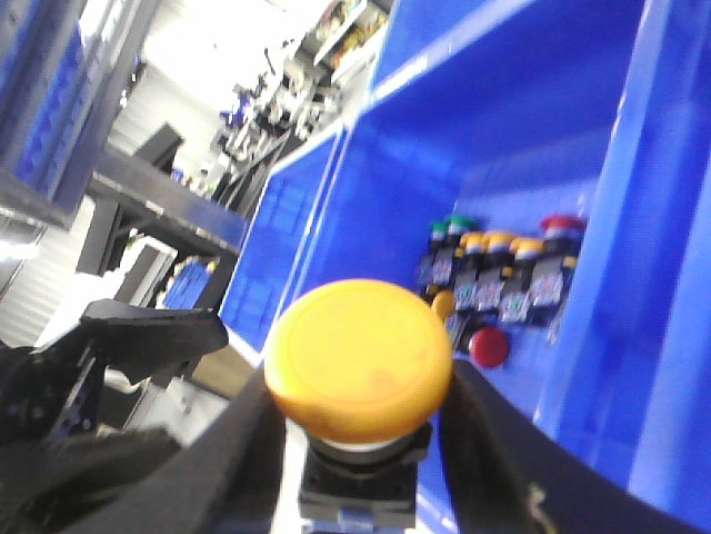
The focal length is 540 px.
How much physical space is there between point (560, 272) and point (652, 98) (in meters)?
0.223

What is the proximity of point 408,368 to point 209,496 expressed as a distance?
43 mm

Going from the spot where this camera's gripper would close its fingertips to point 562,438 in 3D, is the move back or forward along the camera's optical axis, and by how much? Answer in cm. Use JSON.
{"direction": "forward", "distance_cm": 11.0}

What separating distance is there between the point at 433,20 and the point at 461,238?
0.931 feet

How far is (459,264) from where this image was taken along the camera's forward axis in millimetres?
584

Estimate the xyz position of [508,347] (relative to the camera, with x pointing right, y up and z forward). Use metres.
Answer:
(0.136, -0.084, 0.499)

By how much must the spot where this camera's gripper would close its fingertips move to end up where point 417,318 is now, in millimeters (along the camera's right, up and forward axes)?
(11, 19, -8)

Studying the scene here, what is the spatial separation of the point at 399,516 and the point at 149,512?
0.063m

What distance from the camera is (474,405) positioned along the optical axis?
0.093m

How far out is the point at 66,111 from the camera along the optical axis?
0.869 meters

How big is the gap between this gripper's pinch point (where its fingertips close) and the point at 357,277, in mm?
528

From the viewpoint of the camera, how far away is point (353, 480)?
117 mm

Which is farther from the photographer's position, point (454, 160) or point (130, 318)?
point (454, 160)

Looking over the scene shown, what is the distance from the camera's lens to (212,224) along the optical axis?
1048mm

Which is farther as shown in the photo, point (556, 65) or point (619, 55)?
point (556, 65)

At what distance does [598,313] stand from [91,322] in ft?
0.798

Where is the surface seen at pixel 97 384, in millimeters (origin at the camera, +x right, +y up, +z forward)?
(-109, -53, 228)

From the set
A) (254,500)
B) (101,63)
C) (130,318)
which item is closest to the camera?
(254,500)

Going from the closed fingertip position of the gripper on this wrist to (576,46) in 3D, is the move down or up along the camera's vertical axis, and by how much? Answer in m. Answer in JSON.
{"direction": "up", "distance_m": 0.183}

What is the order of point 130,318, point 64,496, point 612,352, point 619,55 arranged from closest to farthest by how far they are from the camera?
1. point 64,496
2. point 612,352
3. point 130,318
4. point 619,55

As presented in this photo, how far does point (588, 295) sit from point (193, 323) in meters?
0.187

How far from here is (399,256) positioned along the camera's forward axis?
0.667m

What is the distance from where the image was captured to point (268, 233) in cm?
104.8

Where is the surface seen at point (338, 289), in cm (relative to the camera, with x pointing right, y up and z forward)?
(-0.4, -0.7, 11.5)

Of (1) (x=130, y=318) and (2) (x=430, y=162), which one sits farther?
(2) (x=430, y=162)

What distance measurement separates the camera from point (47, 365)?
10.48 inches

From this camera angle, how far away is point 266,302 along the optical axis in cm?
104.3
